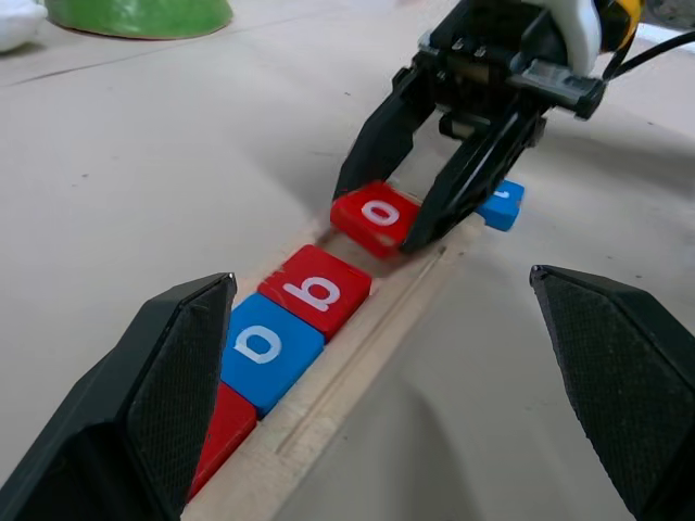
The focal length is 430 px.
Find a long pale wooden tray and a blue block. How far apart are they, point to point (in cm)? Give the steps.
Long pale wooden tray: at (256, 480), depth ~ 11.2 cm
Blue block: at (272, 347), depth ~ 13.6 cm
Difference in the image plane ~ 3.1 cm
Depth difference = 13.6 - 11.2 = 2.4 cm
Total distance = sqrt(difference in the image plane**2 + depth difference**2) = sqrt(3.1**2 + 2.4**2) = 3.9 cm
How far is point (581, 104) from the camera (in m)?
0.154
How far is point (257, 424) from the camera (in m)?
0.122
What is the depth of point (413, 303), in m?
0.162
